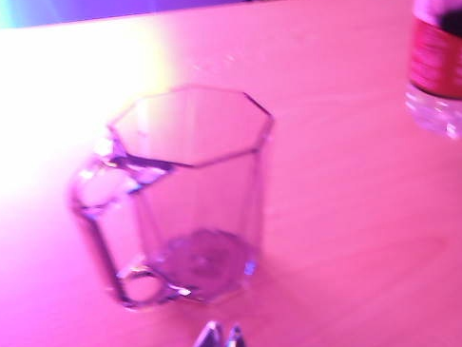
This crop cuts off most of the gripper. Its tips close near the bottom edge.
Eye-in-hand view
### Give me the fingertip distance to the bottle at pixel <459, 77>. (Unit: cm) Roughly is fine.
26 cm.

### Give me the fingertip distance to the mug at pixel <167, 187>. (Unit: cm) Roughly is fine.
10 cm.

